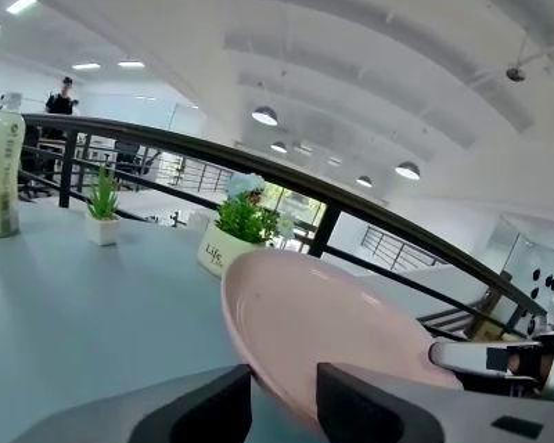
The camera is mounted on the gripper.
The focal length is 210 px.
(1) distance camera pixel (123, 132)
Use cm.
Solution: Around 82.6cm.
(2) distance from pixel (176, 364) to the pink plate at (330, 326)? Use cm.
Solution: I get 14.8cm.
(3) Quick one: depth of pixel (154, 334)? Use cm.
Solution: Estimated at 17.9cm.
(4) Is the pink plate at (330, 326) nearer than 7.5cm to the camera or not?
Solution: No.
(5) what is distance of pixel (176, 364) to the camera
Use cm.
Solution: Pixel (176, 364) sits about 15.4cm away.
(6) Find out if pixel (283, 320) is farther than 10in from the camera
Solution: No.
